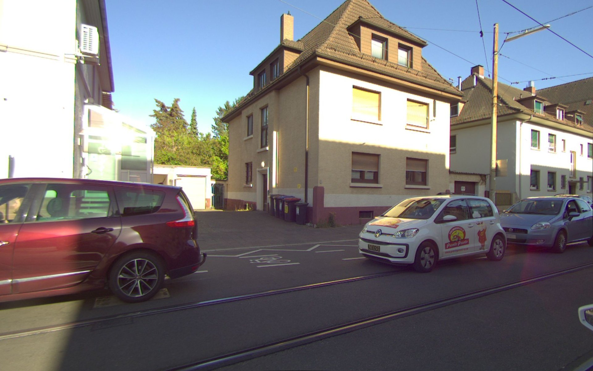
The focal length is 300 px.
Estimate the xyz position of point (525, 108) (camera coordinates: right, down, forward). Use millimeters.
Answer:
(15340, -5142, 20601)

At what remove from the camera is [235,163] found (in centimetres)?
2225

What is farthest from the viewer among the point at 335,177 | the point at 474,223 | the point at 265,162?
the point at 265,162

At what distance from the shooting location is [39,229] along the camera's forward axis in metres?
3.56

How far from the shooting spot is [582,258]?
696 cm

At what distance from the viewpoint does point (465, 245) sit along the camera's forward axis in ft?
21.2

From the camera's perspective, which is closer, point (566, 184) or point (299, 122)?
point (299, 122)

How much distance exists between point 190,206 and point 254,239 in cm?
486

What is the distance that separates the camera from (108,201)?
13.0 feet

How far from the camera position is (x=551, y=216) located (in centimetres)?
816

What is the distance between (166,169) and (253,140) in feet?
29.4

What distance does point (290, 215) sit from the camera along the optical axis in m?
13.8

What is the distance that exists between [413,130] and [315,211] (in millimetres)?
7299

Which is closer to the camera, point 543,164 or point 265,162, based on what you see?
point 265,162

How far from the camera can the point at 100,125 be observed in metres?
11.0

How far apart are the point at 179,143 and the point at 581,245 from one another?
4132 centimetres

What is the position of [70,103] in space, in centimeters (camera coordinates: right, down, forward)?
(-664, -235, 886)

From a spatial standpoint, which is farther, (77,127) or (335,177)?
(335,177)

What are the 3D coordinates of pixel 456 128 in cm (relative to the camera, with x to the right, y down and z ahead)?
(1292, -469, 2498)

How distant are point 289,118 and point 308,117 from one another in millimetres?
1701

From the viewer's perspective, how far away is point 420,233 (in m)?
5.78

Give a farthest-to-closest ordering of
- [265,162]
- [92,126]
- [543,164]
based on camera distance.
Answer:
1. [543,164]
2. [265,162]
3. [92,126]

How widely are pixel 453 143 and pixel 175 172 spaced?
74.3ft
